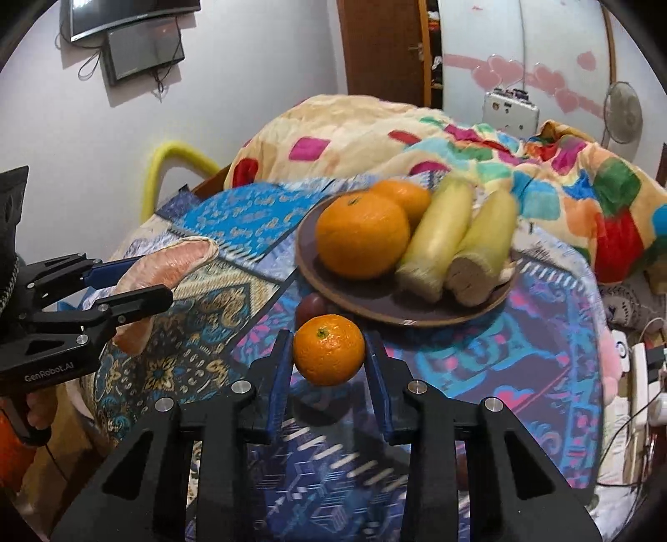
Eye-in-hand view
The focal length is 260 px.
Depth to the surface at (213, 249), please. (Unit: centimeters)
16.6 centimeters from the camera.
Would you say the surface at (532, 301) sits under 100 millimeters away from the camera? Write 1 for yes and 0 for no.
0
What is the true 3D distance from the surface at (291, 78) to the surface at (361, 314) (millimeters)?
It comes to 2147 millimeters.
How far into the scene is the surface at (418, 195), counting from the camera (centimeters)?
Around 19.7 centimeters.
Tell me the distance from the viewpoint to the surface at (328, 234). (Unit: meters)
Looks like 0.169 meters.
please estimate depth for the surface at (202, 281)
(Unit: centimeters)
22.6 centimeters.
